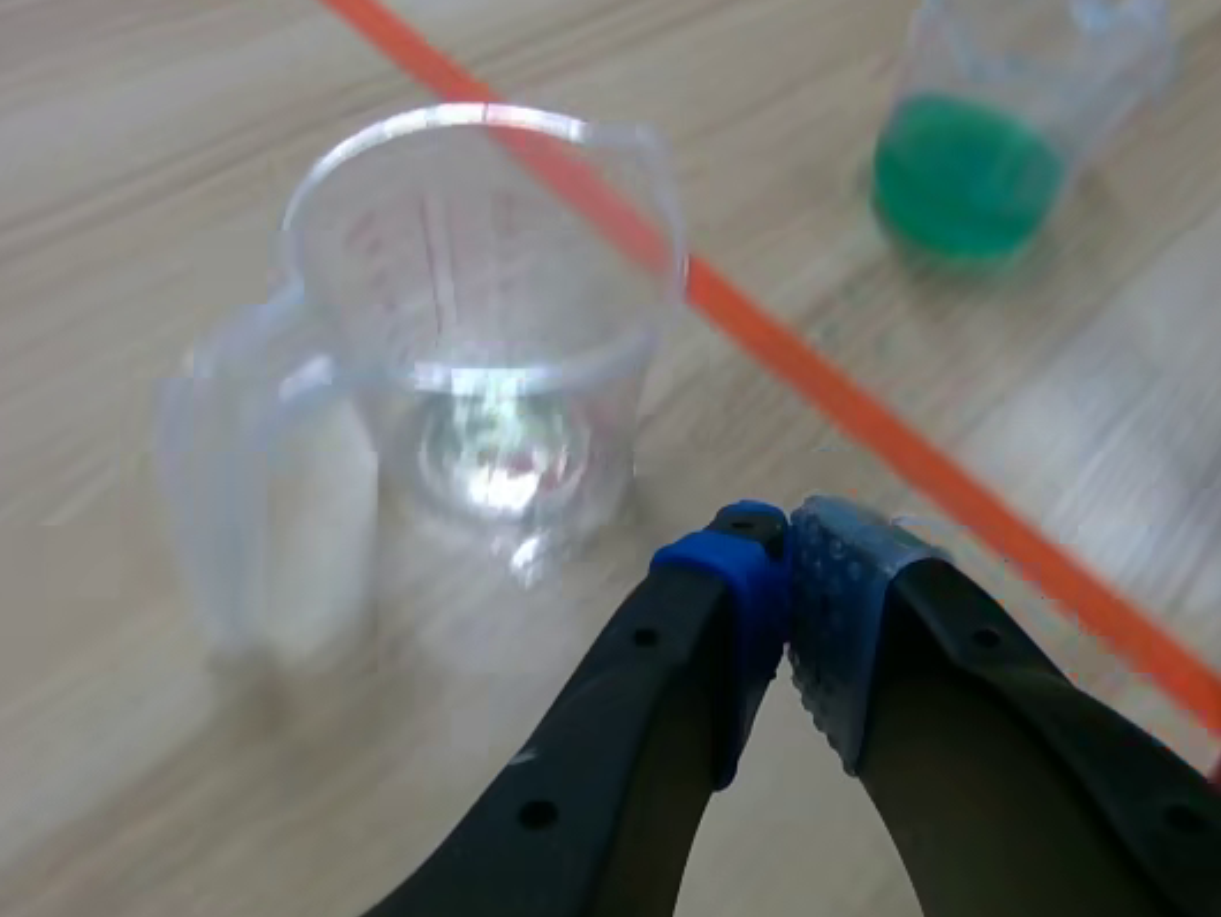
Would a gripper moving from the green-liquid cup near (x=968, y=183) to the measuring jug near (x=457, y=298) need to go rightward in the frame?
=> No.
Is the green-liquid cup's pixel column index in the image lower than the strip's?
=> No.
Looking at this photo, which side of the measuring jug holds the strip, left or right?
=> Right.
